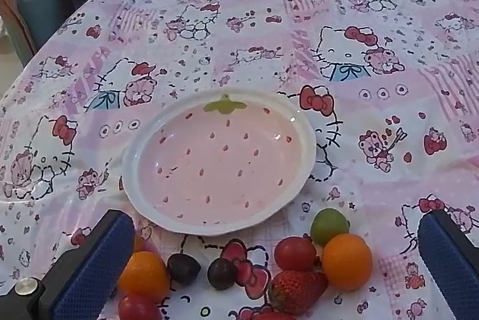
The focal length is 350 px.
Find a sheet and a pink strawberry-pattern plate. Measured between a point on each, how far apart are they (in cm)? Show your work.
Sheet: at (450, 74), depth ≈ 38.7 cm
Pink strawberry-pattern plate: at (222, 158), depth ≈ 37.0 cm
Gap in the image plane ≈ 28.9 cm
Depth gap = 38.7 − 37.0 = 1.7 cm
Straight-line distance = √(gap in the image plane² + depth gap²) = √(28.9² + 1.7²) = 28.9 cm
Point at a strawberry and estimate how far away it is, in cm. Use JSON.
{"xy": [294, 292], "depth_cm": 21.5}
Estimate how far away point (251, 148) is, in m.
0.376
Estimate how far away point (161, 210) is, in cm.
31.0
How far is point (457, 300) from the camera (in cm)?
7.6
